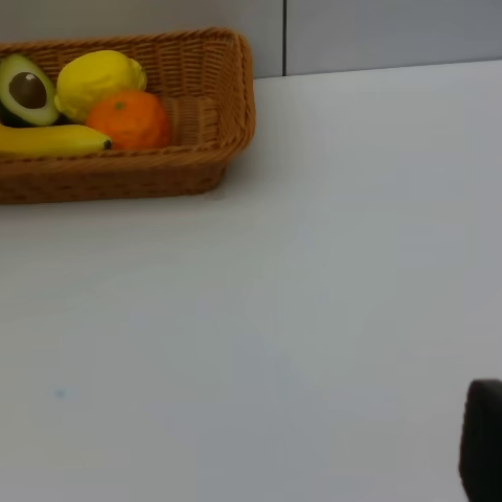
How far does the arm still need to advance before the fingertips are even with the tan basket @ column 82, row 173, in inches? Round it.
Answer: 15 in.
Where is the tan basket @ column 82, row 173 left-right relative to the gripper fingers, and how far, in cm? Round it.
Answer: 9 cm to the left.
